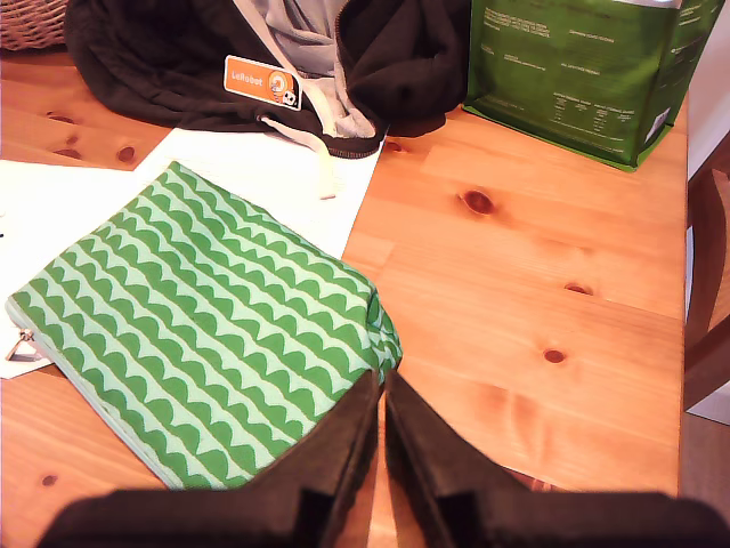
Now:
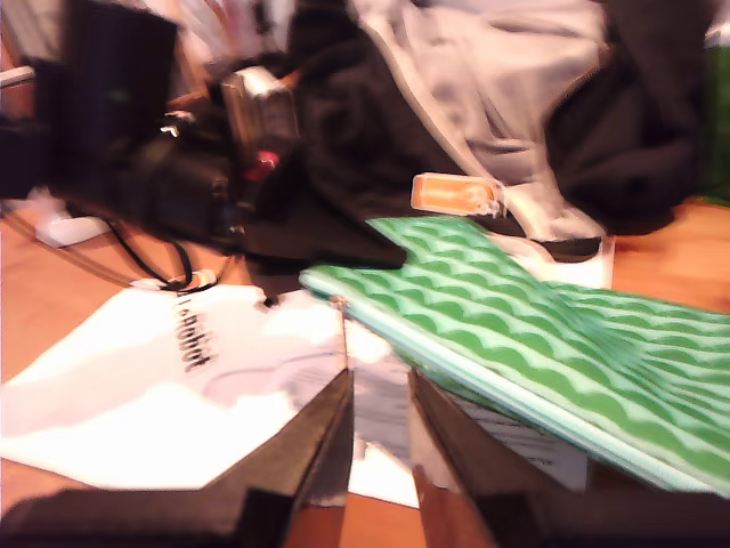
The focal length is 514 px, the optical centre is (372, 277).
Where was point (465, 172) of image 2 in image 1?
[268, 61]
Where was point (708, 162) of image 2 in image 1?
[470, 76]
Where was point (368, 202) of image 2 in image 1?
[177, 80]
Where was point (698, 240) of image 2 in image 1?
[452, 144]
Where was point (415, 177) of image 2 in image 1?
[227, 58]
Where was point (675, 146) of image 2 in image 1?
[439, 61]
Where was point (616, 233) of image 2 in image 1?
[390, 134]
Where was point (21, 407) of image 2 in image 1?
out of view
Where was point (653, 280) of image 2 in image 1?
[409, 178]
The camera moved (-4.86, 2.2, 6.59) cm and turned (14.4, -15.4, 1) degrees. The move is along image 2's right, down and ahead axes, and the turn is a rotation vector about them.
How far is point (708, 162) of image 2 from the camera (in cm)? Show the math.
Same point in image 1: (470, 76)
Lens distortion: small
Without the rotation = (470, 76) rotated by (-14.4, 15.4, -1) degrees = (611, 201)
Shift in x = 611 − 708 = -97 px
Pixels from centre = 611 − 372 = 239 px
Depth = (focal length × move right − pixels from centre × move ahead) ÷ shift = (514 × (-4.86) − 239 × 6.59) ÷ (-97) = (-2498.04 − 1575.01) ÷ (-97) = -4073.05 ÷ (-97) = 42.0 cm
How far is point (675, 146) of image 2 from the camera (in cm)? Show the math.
Same point in image 1: (439, 61)
Lens distortion: small
Without the rotation = (439, 61) rotated by (-14.4, 15.4, -1) degrees = (576, 190)
Shift in x = 576 − 675 = -99 px
Pixels from centre = 576 − 372 = 204 px
Depth = (focal length × move right − pixels from centre × move ahead) ÷ shift = (514 × (-4.86) − 204 × 6.59) ÷ (-99) = (-2498.04 − 1344.36) ÷ (-99) = -3842.4 ÷ (-99) = 38.8 cm
